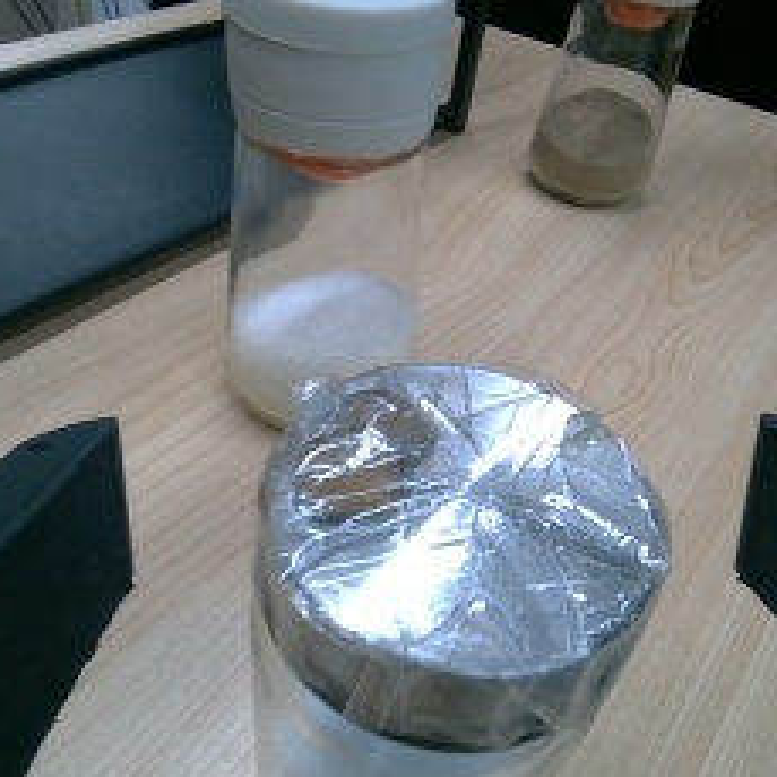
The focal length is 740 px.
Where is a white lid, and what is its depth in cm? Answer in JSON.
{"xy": [337, 62], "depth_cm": 16.3}
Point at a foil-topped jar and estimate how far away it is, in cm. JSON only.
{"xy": [463, 568], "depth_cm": 9.0}
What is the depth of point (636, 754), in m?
0.18
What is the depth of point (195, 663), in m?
0.19
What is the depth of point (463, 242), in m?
0.35
